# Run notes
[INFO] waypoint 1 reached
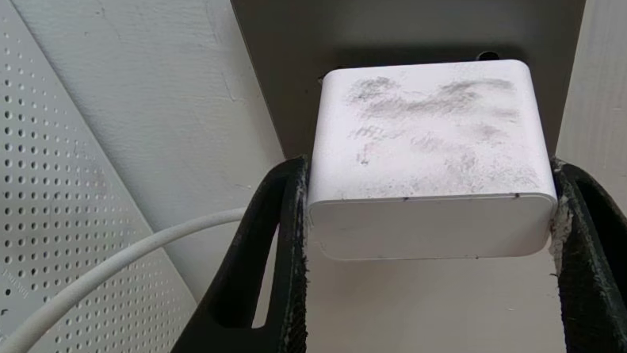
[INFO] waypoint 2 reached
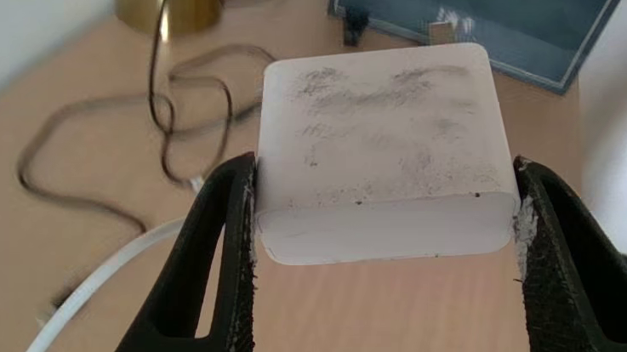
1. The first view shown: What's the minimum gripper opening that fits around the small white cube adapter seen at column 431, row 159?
about 5.5 cm
